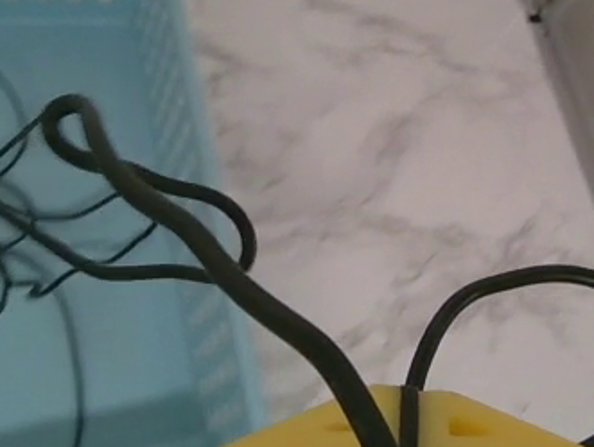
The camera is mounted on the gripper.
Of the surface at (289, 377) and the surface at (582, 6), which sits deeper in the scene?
The surface at (582, 6)
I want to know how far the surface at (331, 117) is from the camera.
Around 421 millimetres
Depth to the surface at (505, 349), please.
Around 400 millimetres
